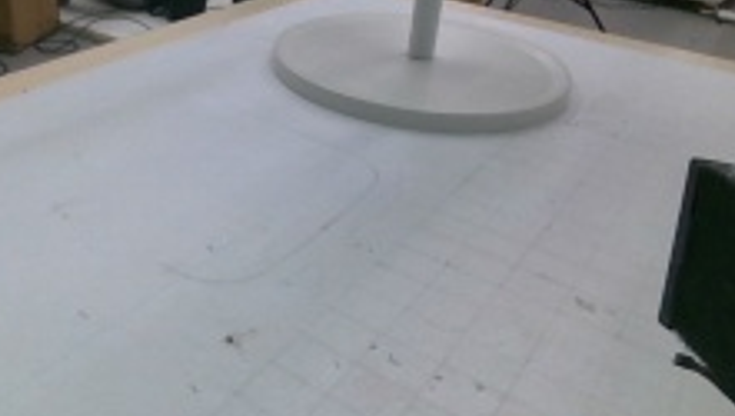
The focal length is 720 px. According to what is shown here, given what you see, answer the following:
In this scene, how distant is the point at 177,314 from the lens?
0.272 m

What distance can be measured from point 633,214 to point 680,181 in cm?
5.8

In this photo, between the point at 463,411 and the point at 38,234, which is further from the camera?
the point at 38,234

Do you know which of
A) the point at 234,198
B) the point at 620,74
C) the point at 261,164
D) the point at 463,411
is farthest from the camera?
the point at 620,74

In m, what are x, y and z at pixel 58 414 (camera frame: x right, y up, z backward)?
(-0.099, -0.066, -0.223)

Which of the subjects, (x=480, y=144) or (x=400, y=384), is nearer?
(x=400, y=384)

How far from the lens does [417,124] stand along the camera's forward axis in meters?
0.443

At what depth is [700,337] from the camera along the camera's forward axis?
101 mm

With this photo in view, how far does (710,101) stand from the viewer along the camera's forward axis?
54.5 centimetres

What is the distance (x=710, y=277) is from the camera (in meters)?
0.099

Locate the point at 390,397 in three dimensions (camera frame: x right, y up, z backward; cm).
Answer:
(0.6, -6.3, -25.4)

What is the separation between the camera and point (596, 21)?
2.952m

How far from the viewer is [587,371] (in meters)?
0.281

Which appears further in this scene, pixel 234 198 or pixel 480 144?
pixel 480 144

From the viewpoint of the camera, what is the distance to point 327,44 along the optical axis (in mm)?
525

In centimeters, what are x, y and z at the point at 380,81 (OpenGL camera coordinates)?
(0.7, 8.3, -47.5)

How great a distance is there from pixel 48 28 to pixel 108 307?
2277mm

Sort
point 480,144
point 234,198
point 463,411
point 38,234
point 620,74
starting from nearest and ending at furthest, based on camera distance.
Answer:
1. point 463,411
2. point 38,234
3. point 234,198
4. point 480,144
5. point 620,74

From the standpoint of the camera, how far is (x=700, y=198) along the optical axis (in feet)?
0.333

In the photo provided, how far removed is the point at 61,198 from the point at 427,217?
0.176 meters

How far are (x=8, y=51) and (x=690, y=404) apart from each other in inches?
89.63

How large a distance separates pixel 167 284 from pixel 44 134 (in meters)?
0.155
